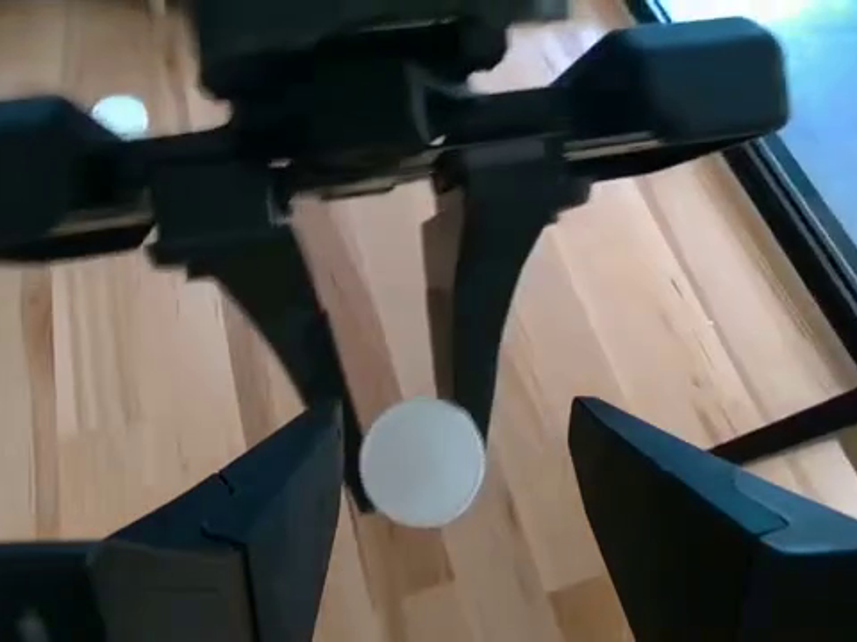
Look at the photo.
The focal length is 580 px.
The white cap seen at (422, 452) appears at a camera distance of 4 inches.
